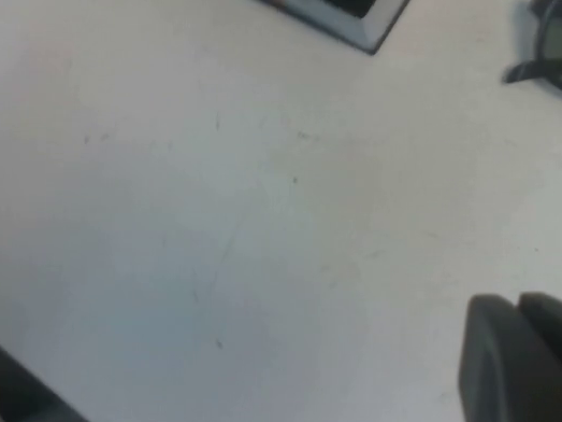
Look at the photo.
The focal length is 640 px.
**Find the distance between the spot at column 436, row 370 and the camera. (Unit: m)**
0.292m

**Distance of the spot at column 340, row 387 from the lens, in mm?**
301mm

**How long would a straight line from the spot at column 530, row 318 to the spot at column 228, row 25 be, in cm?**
28.9cm

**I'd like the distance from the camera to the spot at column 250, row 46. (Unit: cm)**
35.3cm

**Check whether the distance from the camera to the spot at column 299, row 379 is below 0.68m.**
yes

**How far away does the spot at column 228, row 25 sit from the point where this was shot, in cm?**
35.9cm

